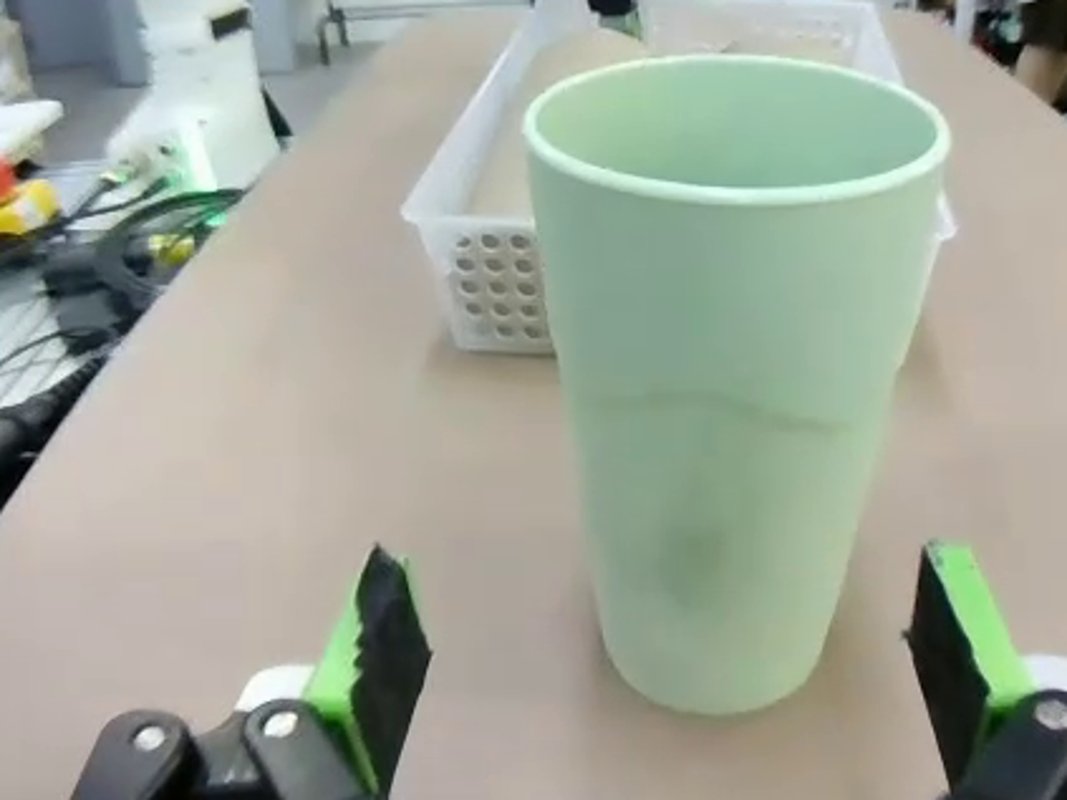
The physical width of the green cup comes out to seven centimetres.
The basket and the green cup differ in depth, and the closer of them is the green cup.
